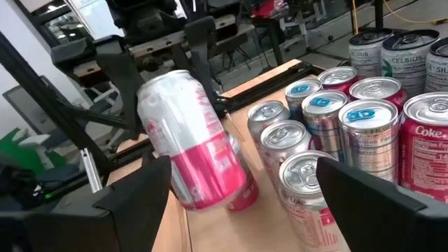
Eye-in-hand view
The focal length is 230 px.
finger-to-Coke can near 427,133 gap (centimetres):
19.9
